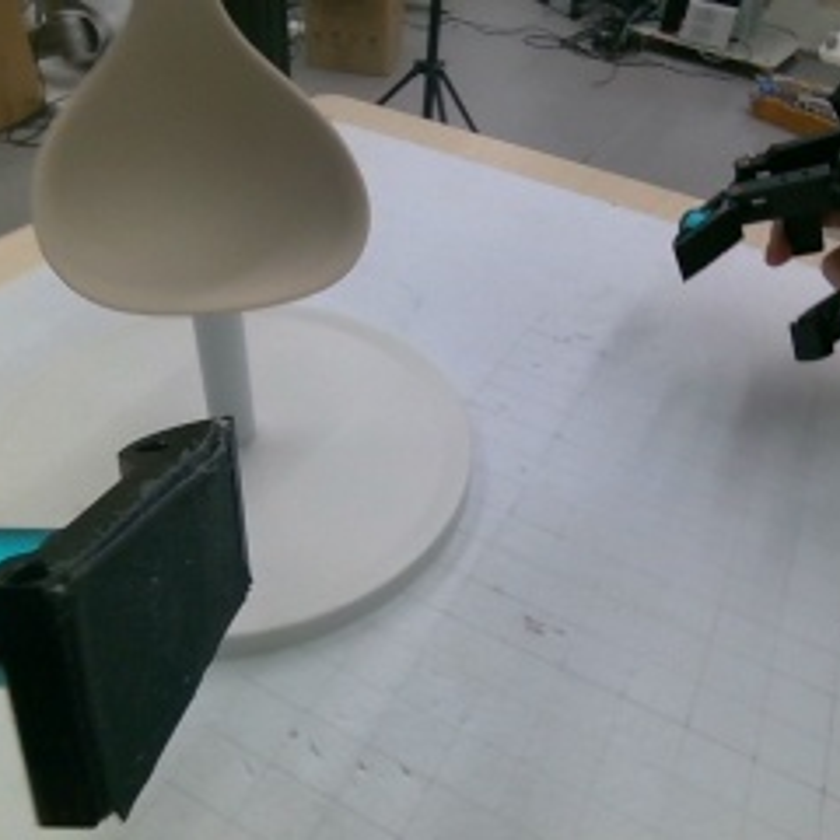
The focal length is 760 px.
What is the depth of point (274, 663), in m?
0.266
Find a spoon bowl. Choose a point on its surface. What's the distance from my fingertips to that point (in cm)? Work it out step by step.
Where the fingertips would meet: pixel (548, 463), depth: about 11.2 cm
Spoon bowl: pixel (194, 173), depth: about 19.1 cm
Ahead = object depth - fingertip depth = 19.1 - 11.2 = 7.9 cm
Right of the fingertips: about -8.2 cm
Down from the fingertips: about -6.9 cm
Straight-line distance = sqrt(ahead^2 + right^2 + down^2) = sqrt(7.9^2 + (-8.2)^2 + (-6.9)^2) = 13.3 cm
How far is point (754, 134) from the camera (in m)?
2.543
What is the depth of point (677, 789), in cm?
24.8
